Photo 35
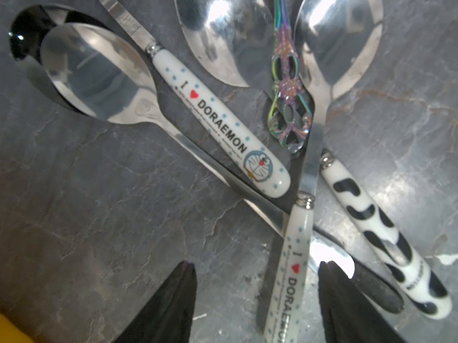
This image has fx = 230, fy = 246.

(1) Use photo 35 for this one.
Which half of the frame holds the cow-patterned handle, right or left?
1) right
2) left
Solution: 1
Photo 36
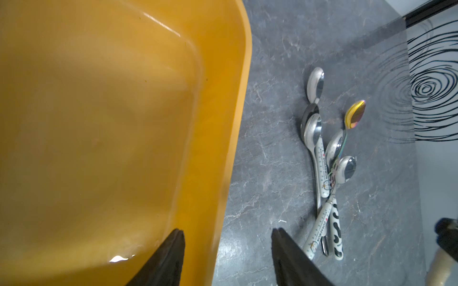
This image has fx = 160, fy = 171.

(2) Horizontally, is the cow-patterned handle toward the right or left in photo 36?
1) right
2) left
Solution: 1
